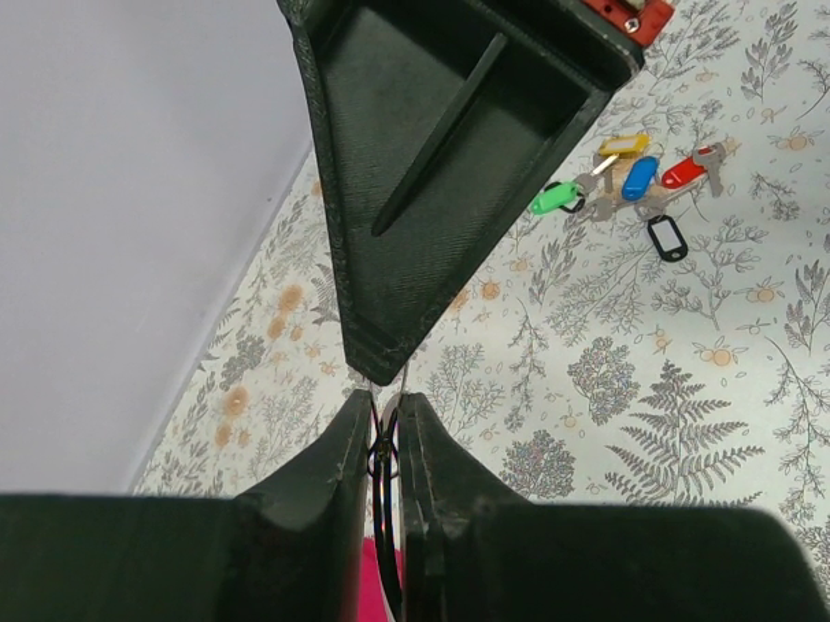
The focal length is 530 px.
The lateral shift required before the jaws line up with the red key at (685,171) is 26.2 cm right.
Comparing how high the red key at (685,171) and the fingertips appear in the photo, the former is higher.
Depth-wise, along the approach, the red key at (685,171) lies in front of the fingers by 33.0 cm.
